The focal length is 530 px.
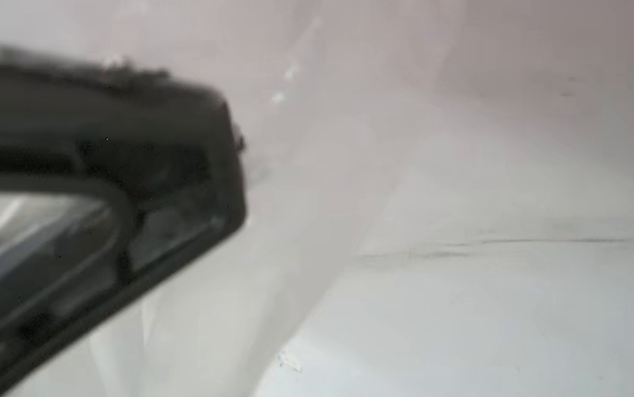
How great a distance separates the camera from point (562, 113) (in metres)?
0.292

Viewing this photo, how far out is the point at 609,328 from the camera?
28.2cm

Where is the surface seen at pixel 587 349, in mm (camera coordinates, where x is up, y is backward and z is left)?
(-62, -283, -119)

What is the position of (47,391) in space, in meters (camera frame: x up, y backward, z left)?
(-0.116, -0.324, 0.174)

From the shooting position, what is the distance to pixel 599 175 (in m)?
0.288

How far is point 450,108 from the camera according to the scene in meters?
0.301

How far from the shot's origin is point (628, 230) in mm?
284

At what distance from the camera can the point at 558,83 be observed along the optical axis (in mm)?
294

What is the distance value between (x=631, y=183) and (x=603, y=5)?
84mm

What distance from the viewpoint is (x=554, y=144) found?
292mm

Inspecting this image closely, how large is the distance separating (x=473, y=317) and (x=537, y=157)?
8.1 cm

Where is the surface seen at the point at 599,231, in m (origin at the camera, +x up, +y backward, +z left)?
(-0.012, -0.286, -0.128)

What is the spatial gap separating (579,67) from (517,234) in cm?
8.4

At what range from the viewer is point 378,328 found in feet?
0.976

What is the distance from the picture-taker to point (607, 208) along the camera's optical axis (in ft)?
0.939
